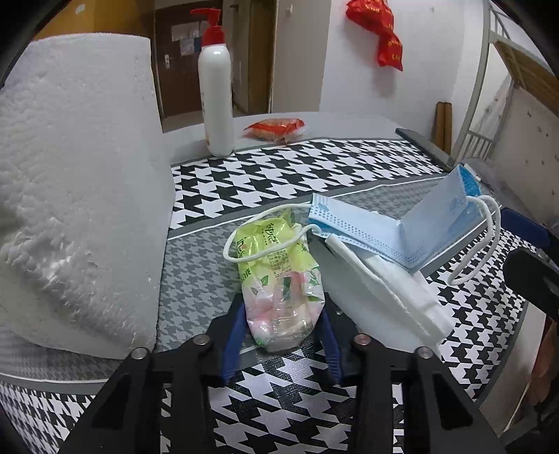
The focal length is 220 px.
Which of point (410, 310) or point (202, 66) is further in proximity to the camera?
point (202, 66)

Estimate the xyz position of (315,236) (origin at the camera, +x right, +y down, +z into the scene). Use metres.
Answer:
(0.021, -0.004, 0.133)

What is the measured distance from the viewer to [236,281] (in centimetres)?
14.1

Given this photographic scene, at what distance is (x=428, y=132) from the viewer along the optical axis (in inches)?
61.35

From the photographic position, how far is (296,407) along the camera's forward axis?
9.1 cm

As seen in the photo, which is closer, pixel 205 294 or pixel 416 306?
pixel 416 306

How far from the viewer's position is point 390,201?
20.7cm

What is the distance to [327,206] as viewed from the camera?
5.58 inches

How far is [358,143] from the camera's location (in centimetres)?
30.7

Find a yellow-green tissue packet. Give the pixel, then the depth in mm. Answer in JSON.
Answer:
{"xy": [276, 276], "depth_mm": 109}

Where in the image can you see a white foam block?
(77,196)

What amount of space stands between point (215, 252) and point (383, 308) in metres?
0.122

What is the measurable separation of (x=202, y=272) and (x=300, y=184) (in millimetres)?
132

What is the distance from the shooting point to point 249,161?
0.803 ft

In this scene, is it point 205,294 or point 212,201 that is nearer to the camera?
point 205,294

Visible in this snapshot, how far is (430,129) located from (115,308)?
2422 millimetres

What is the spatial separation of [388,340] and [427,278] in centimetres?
7.6

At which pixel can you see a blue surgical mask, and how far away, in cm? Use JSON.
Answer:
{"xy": [394, 227], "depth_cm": 15.7}

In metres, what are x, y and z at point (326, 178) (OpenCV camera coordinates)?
(0.050, -0.071, 0.227)

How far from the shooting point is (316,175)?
0.231 metres
